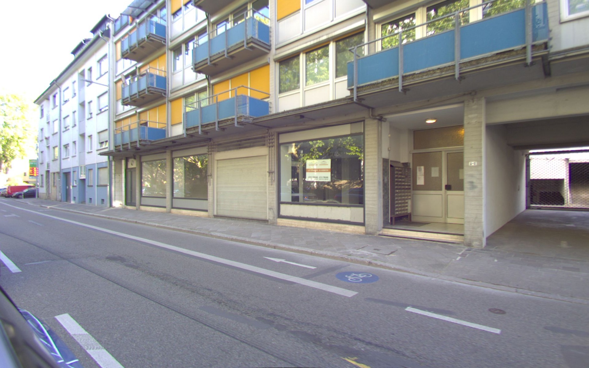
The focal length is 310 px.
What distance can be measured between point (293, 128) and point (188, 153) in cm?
709

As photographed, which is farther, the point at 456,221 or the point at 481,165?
the point at 456,221

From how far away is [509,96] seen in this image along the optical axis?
277 inches

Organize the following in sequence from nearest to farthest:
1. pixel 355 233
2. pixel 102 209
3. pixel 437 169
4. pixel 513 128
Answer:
pixel 355 233 → pixel 437 169 → pixel 513 128 → pixel 102 209

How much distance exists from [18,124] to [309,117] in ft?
309

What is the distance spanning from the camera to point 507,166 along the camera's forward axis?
10931mm

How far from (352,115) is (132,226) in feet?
33.2

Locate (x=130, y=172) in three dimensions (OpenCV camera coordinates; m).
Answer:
(-10.45, -0.65, 20.11)

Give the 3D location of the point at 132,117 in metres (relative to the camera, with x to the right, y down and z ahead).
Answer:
(-10.35, -4.18, 20.07)

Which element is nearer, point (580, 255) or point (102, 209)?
point (580, 255)

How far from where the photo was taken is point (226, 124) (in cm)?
1097

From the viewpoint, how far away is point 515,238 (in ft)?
25.7

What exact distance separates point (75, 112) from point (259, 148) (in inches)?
1027

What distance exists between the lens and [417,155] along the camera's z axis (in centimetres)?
1035

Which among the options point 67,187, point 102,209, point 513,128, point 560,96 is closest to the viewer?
point 560,96

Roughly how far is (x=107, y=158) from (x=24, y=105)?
265ft

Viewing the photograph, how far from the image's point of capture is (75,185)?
29321 mm

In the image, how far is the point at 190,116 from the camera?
1272 centimetres

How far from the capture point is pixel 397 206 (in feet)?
30.2

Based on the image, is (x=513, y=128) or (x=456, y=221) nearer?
(x=456, y=221)

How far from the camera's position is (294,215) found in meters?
10.8

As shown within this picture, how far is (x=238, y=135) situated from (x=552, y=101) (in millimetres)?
9892

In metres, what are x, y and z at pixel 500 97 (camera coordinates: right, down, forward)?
(4.89, -1.92, 7.12)
